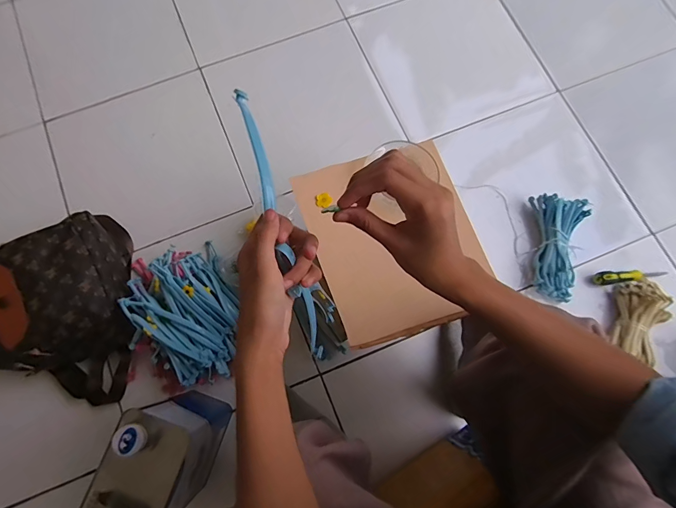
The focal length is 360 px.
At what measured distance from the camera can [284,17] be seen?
1047 mm

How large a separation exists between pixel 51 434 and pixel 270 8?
4.031 feet

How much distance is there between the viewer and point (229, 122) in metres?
0.868

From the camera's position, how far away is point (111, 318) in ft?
2.101

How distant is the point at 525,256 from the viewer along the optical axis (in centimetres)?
80.0

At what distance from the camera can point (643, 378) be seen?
0.987ft

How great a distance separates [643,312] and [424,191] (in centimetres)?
72.0

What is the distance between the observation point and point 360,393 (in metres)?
0.723

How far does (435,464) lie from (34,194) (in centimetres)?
116.0

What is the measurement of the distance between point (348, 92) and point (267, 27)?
1.244 feet

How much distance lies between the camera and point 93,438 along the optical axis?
83.8 cm

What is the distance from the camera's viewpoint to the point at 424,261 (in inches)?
11.18

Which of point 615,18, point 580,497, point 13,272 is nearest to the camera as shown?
point 580,497

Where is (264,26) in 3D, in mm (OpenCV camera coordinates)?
(-216, -653, 1067)

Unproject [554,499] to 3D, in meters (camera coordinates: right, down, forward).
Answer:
(0.215, 0.247, 0.368)

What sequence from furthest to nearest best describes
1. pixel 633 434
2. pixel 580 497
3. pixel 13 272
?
pixel 13 272, pixel 580 497, pixel 633 434

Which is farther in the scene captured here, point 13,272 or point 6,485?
point 6,485

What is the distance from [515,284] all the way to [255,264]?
2.352 feet

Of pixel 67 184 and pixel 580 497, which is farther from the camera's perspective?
pixel 67 184

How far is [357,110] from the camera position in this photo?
0.920 m

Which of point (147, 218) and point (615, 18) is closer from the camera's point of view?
point (147, 218)

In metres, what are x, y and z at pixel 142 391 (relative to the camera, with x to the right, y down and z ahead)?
(-0.395, 0.277, 0.702)

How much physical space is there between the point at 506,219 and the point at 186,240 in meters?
0.705
